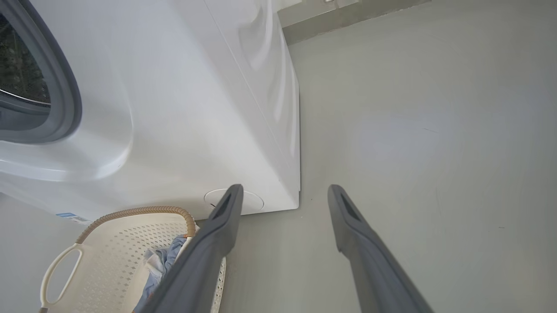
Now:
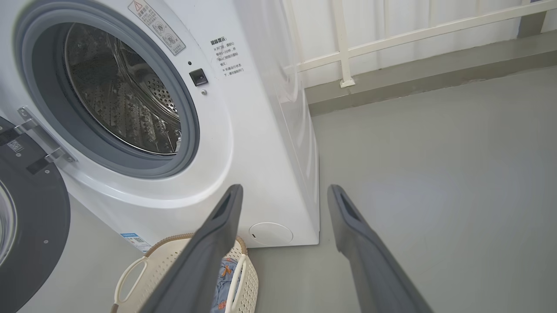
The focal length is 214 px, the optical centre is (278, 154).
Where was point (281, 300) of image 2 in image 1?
[253, 280]
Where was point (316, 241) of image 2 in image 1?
[294, 206]
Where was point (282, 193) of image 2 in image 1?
[232, 150]
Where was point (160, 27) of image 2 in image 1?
out of view
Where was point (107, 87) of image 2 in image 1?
out of view
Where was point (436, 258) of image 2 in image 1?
[452, 218]
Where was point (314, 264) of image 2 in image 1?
[293, 233]
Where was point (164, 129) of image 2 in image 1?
hidden
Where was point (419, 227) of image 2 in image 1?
[429, 177]
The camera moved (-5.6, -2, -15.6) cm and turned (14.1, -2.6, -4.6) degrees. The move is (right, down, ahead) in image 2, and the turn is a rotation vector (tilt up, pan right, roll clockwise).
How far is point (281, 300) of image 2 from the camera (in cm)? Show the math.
In image 1: (253, 280)
Lens distortion: small
With the camera's turn undone = (253, 280) rotated by (-14.1, 2.6, 4.6) degrees = (244, 361)
Disparity in y = 361 - 300 = 61 px
Pixels from centre = 361 - 154 = 207 px
Depth = (focal length · move down - pixels from centre · move ahead) / disparity = (214 · (-2) - 207 · (-15.6)) / 61 = (-428 - (-3229.2)) / 61 = 2801.2 / 61 = 45.9 cm
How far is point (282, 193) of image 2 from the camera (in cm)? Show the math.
In image 1: (232, 150)
Lens distortion: small
With the camera's turn undone = (232, 150) rotated by (-14.1, 2.6, 4.6) degrees = (239, 200)
Disparity in x = 239 - 282 = -43 px
Pixels from centre = 239 - 278 = -39 px
Depth = (focal length · move right - pixels from centre · move ahead) / disparity = (214 · (-5.6) - (-39) · (-15.6)) / (-43) = (-1198.4 - 608.4) / (-43) = -1806.8 / (-43) = 42.0 cm
